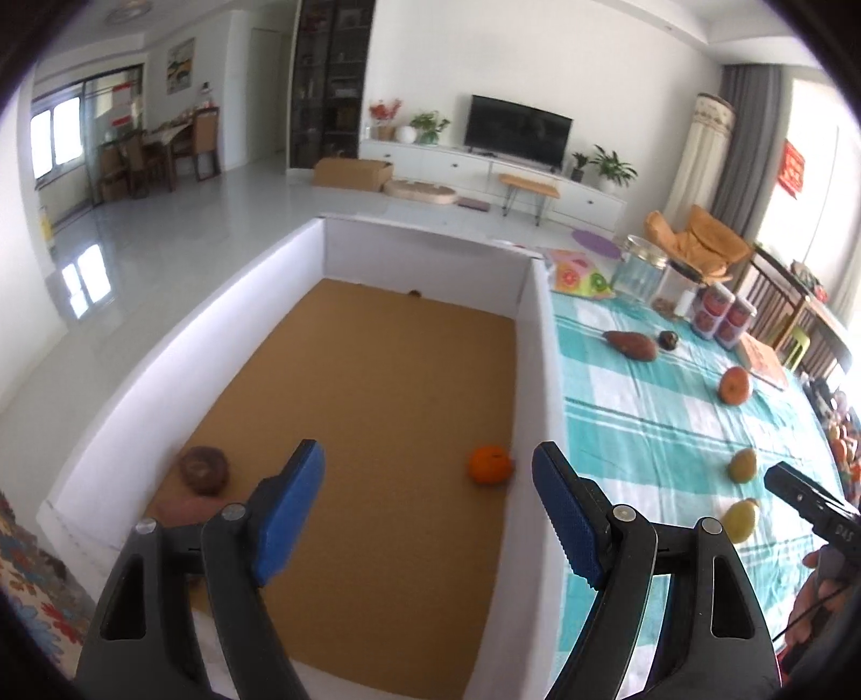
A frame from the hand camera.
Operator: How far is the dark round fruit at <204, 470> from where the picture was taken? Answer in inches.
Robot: about 8.2 in
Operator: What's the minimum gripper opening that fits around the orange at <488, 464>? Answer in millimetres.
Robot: about 38 mm
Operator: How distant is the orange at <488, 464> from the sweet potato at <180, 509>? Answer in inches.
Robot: about 10.2 in
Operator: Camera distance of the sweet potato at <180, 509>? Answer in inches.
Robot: about 7.5 in
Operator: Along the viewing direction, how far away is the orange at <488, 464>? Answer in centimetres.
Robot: about 25.6 cm
